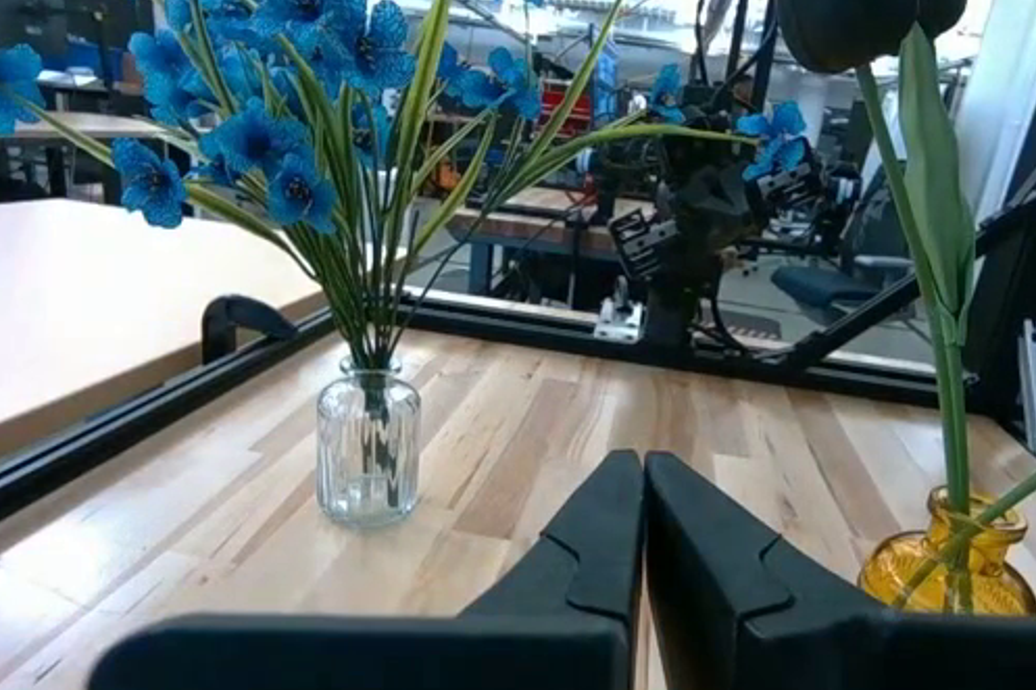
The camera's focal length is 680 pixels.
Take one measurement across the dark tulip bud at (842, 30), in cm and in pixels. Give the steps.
Physical size ≈ 5.2 cm
Endpoints: (780, 30), (947, 30)
Apparent size = 947 - 780 = 167 px
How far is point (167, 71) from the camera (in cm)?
33.8
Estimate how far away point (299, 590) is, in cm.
35.3
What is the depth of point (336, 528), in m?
0.407
